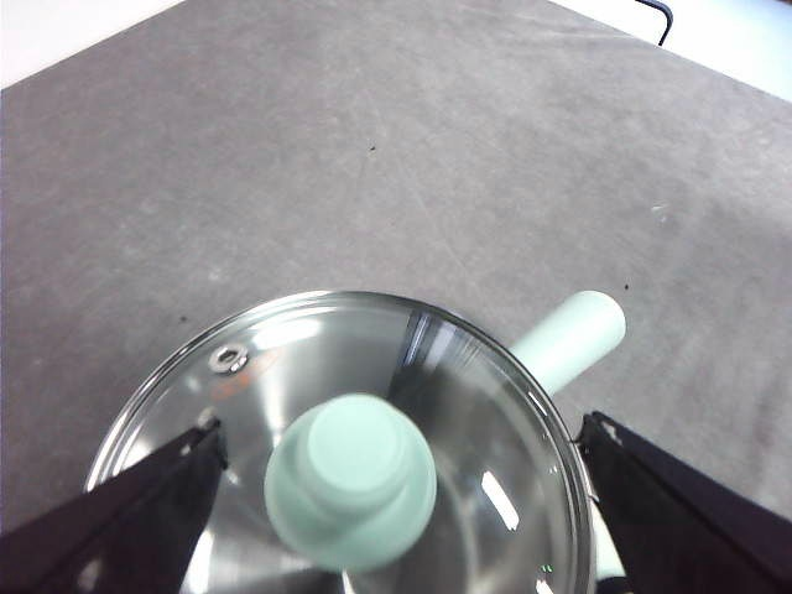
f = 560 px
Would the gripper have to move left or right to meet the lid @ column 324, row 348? left
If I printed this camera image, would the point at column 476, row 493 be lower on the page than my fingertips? Yes.
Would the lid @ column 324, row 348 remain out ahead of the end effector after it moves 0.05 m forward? Yes.
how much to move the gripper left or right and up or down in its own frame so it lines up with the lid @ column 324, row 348 Left: 0.032 m, down: 0.023 m.
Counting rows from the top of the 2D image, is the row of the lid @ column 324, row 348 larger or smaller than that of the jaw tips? Smaller.
